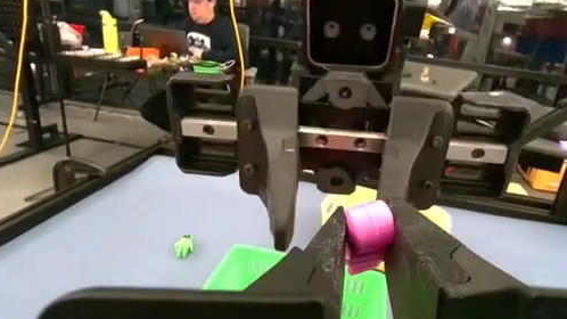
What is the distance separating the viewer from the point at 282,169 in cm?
15.2

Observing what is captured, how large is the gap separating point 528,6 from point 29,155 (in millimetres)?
4162

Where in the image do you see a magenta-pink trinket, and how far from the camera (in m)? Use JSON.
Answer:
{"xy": [369, 227], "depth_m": 0.090}

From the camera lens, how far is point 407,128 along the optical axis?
0.17 metres

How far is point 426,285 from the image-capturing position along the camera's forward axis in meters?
0.06

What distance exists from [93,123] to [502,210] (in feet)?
11.77

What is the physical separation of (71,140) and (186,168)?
3.29 m

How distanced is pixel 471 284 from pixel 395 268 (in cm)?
1.9

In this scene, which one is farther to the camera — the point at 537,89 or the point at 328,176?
the point at 537,89

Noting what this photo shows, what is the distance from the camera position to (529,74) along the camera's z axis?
121.34 inches

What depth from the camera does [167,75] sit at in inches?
83.69

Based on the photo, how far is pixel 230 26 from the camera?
8.108ft

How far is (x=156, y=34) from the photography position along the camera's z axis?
90.42 inches

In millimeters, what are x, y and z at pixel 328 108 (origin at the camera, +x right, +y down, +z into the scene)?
(24, -27, 196)

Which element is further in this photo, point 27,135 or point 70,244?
point 27,135

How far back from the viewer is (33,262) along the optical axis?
0.42 m

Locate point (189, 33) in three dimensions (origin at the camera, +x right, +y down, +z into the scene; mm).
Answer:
(-577, -781, 2323)

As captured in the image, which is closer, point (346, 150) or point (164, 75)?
point (346, 150)
